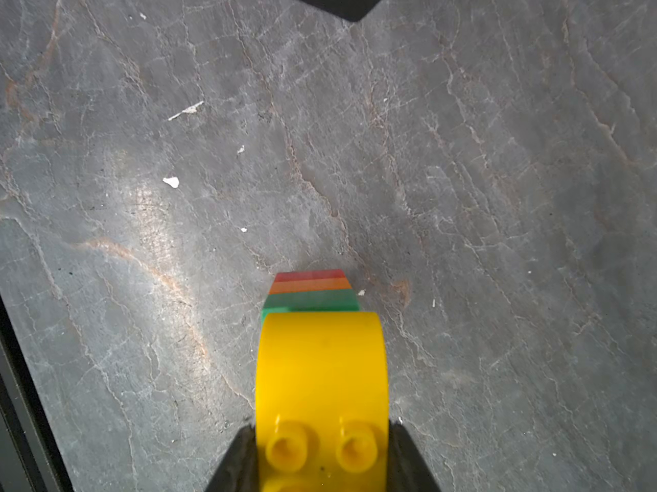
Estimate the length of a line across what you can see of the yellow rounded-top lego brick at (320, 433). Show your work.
Actual size ≈ 3.1 cm
Opposite edges: (256, 433), (387, 433)
Apparent size = 387 - 256 = 131 px
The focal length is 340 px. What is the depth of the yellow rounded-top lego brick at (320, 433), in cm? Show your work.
Distance from the camera = focal length * actual size / apparent size = 340 * 3.1 / 131 = 8.0 cm
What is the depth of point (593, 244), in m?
0.245
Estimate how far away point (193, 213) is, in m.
0.233
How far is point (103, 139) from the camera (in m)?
0.225
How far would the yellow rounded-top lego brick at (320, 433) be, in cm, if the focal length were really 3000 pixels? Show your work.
Distance from the camera = focal length * actual size / apparent size = 3000 * 3.1 / 131 = 71.0 cm
